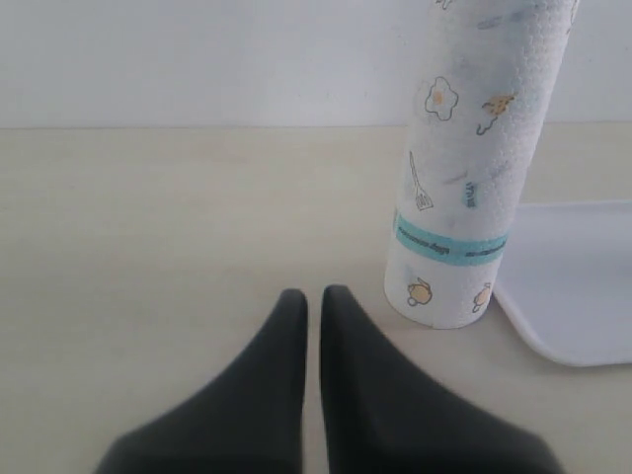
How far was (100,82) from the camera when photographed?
62.5 centimetres

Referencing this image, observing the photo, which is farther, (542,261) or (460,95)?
(542,261)

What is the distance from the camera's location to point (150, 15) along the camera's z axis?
0.58 metres

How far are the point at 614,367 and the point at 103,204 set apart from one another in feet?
1.52

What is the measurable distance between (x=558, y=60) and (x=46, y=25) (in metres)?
0.57

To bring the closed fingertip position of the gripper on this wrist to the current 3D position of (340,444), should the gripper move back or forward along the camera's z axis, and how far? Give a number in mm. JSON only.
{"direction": "back", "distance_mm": 36}

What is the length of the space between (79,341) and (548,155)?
0.56m

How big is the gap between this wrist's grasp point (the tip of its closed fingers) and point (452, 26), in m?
0.21

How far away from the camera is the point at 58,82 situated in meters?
0.62

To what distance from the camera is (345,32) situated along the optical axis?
614 millimetres

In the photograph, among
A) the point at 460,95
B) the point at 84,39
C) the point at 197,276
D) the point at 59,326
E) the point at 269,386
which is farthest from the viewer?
the point at 84,39

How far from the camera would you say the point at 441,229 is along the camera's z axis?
0.32m

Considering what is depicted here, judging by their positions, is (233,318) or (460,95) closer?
(460,95)

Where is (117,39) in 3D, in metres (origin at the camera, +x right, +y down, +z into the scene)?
(-0.240, -0.213, 0.598)

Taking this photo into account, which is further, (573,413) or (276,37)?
(276,37)

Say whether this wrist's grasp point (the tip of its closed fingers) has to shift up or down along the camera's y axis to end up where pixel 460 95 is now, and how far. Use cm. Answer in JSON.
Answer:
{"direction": "up", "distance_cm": 10.0}

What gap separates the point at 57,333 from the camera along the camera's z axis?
351 millimetres

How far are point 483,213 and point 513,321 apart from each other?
0.332 ft

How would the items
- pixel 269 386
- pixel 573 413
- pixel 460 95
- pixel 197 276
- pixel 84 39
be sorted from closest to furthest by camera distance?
pixel 269 386, pixel 460 95, pixel 573 413, pixel 197 276, pixel 84 39

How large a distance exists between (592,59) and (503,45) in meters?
0.50

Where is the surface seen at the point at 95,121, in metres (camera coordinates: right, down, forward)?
(-0.291, -0.124, 0.653)

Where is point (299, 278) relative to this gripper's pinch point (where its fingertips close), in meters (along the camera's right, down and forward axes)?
(-0.014, 0.022, 0.286)

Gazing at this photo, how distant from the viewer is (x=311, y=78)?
2.112 ft

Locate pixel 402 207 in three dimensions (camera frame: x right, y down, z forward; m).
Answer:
(0.062, -0.005, 0.342)

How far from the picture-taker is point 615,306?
1.255ft

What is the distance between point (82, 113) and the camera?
0.65m

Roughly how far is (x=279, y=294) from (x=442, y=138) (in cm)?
17.9
